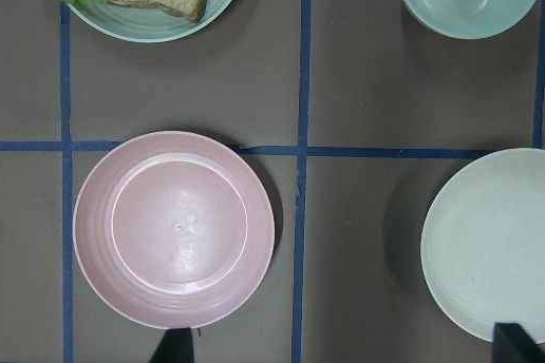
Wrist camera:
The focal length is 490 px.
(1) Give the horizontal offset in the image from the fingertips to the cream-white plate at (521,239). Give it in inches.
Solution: right: 8.4
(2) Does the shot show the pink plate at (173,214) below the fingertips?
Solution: no
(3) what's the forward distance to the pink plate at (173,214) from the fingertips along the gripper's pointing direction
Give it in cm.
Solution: 34.9
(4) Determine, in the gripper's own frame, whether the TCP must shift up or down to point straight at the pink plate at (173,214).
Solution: down
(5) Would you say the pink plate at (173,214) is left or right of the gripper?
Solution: left
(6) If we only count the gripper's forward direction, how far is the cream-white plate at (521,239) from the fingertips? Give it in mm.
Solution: 344
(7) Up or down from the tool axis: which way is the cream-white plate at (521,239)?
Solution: down
